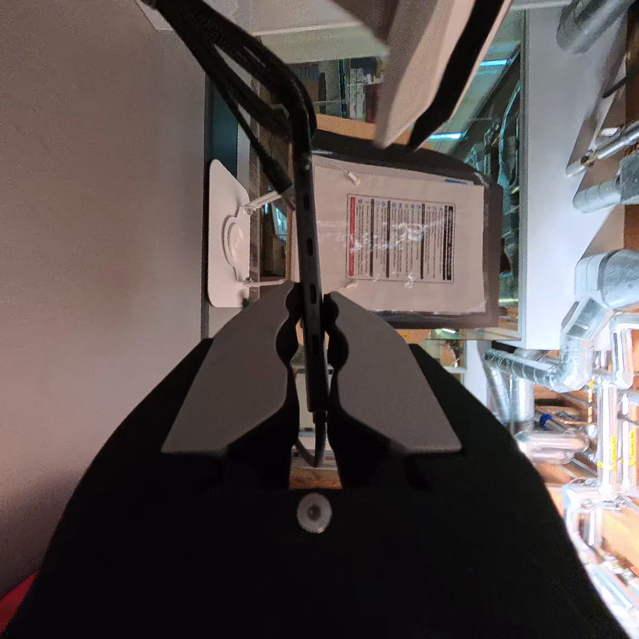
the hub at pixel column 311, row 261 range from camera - 12.0 cm
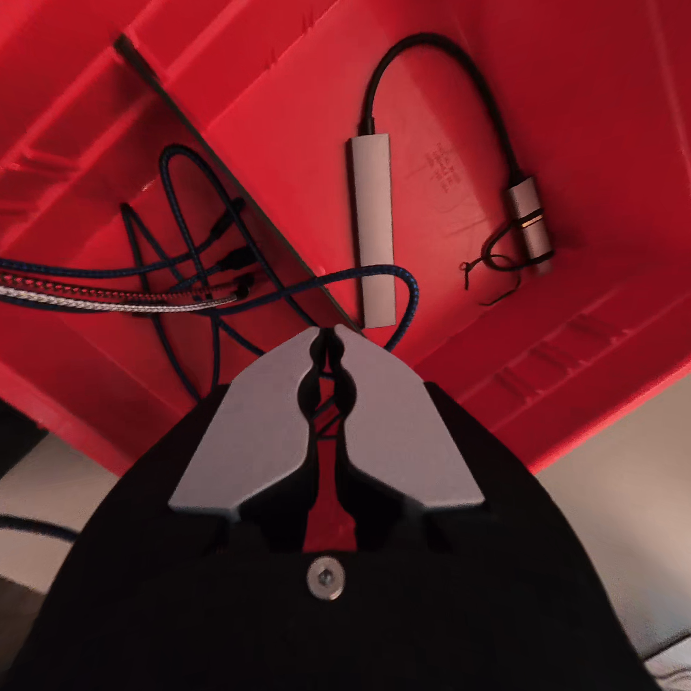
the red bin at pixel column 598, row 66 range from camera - 13.3 cm
